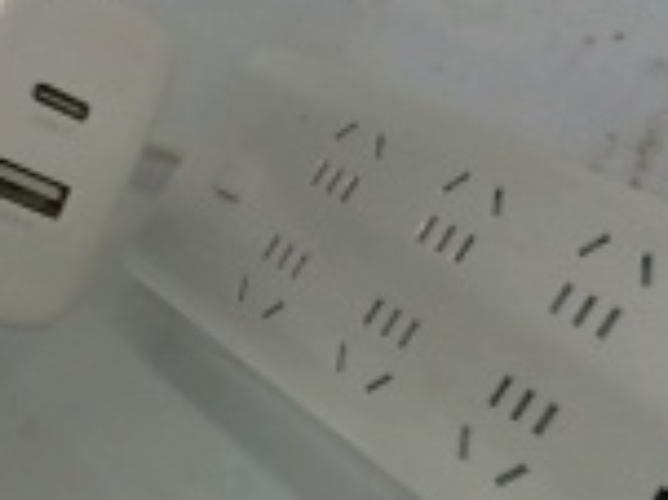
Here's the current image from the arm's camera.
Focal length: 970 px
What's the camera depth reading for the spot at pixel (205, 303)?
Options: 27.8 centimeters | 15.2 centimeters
27.8 centimeters
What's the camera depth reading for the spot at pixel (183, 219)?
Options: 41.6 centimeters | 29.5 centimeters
29.5 centimeters
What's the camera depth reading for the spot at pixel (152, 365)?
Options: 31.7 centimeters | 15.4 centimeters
31.7 centimeters
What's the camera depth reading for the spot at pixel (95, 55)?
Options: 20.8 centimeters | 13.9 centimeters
13.9 centimeters
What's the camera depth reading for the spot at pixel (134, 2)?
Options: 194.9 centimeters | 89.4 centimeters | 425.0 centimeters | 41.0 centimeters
41.0 centimeters
